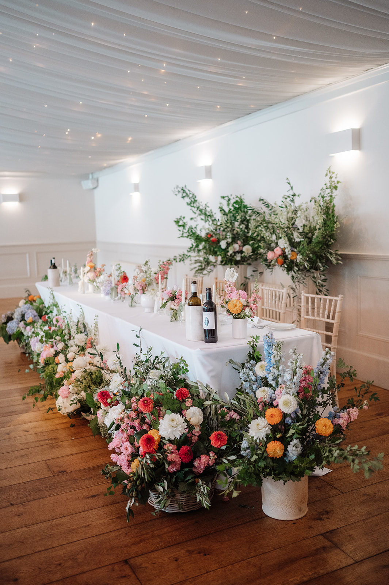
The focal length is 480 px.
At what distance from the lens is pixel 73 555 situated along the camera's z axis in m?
2.16

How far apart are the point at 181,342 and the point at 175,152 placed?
533cm

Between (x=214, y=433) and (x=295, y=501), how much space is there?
544mm

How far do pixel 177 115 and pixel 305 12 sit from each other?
2.87 metres

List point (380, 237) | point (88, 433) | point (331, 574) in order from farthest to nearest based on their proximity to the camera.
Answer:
point (380, 237) > point (88, 433) > point (331, 574)

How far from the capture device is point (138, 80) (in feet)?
13.7

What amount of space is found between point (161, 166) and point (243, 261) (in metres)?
3.21

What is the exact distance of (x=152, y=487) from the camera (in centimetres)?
238

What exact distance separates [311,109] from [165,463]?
3.96 meters

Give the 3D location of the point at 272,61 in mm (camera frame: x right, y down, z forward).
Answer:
(626, -1858, 3834)

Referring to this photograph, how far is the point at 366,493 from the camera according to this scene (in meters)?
2.61

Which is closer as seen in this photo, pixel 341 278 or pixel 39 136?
pixel 341 278

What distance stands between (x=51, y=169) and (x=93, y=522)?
8.39 metres

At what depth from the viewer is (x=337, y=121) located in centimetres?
457

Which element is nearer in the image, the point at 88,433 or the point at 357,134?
the point at 88,433

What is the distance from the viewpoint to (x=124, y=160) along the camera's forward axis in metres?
9.03

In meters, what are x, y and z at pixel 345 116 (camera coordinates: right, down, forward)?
(1.42, -1.65, 4.48)

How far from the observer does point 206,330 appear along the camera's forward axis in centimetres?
269

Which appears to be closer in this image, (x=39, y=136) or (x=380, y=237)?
(x=380, y=237)

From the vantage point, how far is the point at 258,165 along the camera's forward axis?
5672 millimetres

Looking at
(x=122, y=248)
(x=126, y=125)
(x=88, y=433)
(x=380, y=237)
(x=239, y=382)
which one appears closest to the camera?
(x=239, y=382)

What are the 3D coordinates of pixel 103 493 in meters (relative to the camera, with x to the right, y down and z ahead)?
(-0.51, 1.14, 2.70)

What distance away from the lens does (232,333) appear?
9.36ft
